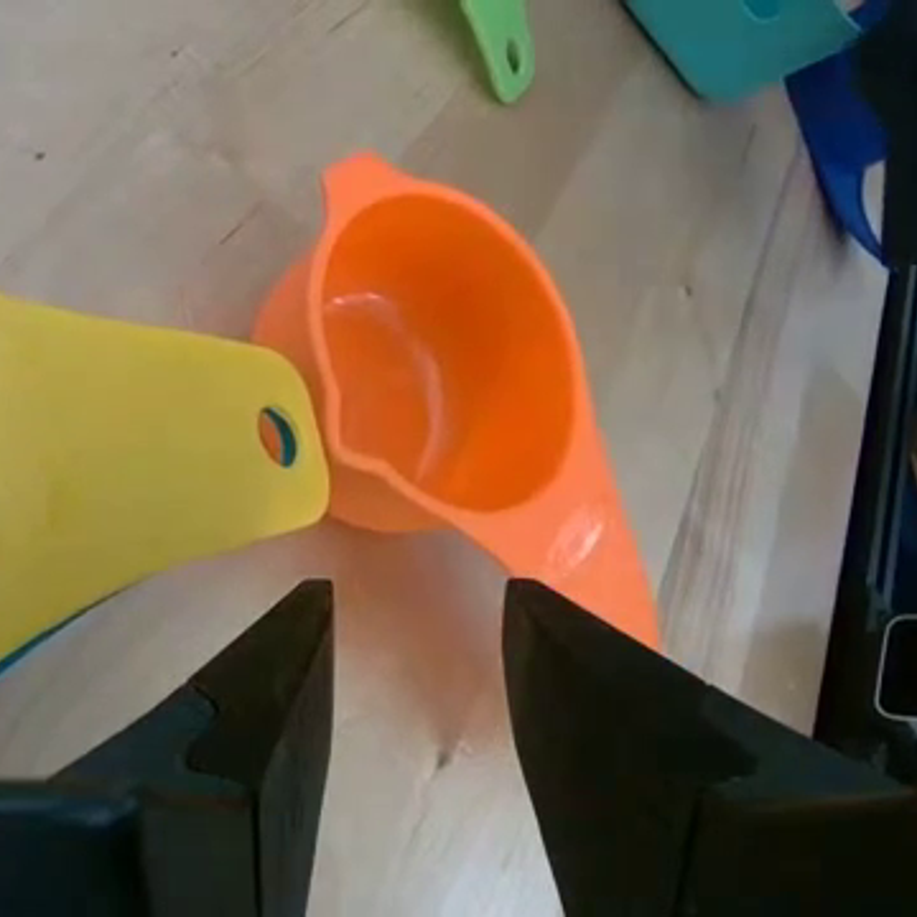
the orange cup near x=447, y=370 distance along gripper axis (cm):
10.3
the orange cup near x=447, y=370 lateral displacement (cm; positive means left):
-1.6
